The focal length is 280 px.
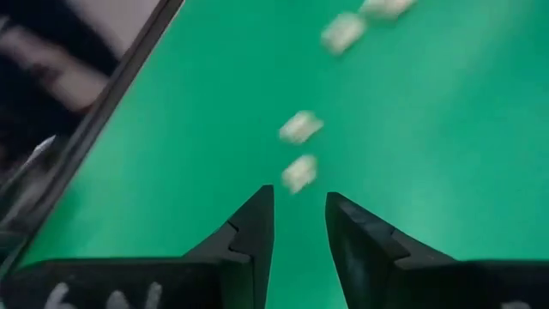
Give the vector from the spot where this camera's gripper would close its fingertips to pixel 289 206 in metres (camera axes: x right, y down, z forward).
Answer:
(-0.001, 0.018, 0.093)

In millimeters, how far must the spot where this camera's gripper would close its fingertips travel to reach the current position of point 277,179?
98

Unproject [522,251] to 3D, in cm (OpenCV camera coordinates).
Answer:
(15.9, 6.2, 17.8)

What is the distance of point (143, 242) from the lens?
0.21m

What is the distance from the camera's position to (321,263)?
191 millimetres

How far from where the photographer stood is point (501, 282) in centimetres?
3.7

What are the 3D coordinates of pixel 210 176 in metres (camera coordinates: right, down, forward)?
(-0.051, 0.016, 0.214)

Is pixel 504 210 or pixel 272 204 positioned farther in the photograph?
pixel 504 210

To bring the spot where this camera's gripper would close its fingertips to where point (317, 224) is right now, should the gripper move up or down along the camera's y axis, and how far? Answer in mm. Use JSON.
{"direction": "down", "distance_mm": 30}

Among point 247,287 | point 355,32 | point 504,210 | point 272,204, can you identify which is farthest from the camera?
point 355,32

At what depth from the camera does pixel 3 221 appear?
0.20 m

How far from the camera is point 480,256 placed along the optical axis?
0.18 meters

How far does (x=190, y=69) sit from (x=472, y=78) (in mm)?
221

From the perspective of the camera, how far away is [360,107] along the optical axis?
0.21m

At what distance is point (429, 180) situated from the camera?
0.638 ft

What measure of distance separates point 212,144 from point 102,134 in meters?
0.10

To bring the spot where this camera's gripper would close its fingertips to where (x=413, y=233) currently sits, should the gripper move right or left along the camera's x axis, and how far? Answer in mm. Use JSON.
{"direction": "right", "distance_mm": 82}

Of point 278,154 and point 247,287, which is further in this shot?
point 278,154

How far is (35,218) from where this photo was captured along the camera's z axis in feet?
0.70

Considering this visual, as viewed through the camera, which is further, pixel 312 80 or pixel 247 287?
pixel 312 80

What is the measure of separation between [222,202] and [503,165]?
20.1 centimetres

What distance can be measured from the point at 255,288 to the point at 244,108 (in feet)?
0.56

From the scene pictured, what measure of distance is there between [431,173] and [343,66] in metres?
0.10

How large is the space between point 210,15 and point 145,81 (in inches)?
3.17

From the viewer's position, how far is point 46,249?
0.21 metres

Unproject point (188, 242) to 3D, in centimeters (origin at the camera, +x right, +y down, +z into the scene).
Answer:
(-6.5, 6.4, 20.5)

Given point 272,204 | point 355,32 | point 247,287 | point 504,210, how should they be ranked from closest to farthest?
point 247,287, point 272,204, point 504,210, point 355,32
